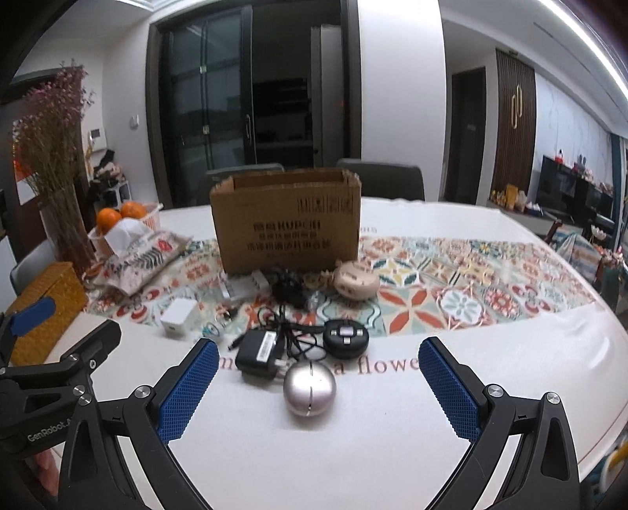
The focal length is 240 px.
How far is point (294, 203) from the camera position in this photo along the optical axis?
335 mm

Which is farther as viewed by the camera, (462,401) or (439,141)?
(439,141)

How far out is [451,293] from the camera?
1.155 feet

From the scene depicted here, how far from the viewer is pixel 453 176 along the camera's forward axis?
122.81 inches

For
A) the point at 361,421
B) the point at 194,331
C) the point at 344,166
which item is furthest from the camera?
the point at 344,166

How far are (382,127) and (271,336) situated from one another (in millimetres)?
1510

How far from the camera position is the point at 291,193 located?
12.86 inches

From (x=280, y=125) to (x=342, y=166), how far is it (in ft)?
5.768

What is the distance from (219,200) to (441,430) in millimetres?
403

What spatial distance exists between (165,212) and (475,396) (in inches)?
39.17

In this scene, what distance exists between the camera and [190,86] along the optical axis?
1.202m

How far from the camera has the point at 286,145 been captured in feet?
7.619

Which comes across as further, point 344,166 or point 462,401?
point 344,166

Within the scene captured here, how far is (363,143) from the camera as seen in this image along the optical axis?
1.370 metres

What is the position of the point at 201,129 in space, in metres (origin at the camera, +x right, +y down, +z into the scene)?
(-0.846, -1.031, 1.403)

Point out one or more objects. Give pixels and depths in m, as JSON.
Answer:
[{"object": "open cardboard box", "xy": [287, 220], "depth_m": 0.349}, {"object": "white charger cube", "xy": [177, 316], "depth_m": 0.290}, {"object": "beige rounded gadget", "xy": [355, 283], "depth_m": 0.331}]

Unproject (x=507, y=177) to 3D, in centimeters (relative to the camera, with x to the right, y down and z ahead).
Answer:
(221.7, -108.6, 201.3)

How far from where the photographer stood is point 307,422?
0.199 m
